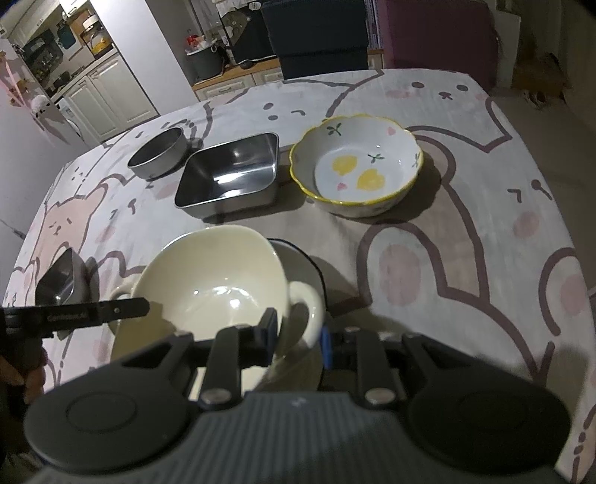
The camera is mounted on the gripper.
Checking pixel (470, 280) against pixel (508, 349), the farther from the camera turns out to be pixel (470, 280).
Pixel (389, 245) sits 27.3 centimetres from the camera.
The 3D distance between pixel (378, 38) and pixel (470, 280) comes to 197.2 centimetres.
